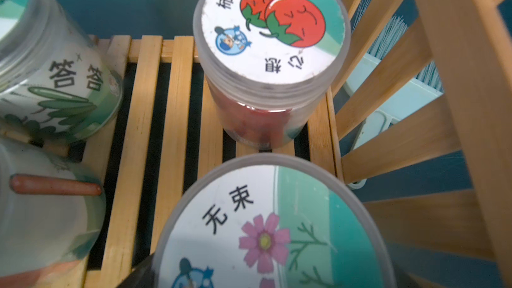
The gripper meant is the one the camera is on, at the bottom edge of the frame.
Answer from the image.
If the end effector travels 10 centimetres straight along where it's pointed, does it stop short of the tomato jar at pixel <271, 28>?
no
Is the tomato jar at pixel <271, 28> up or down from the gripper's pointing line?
up
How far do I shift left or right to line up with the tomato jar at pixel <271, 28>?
0.6 centimetres right
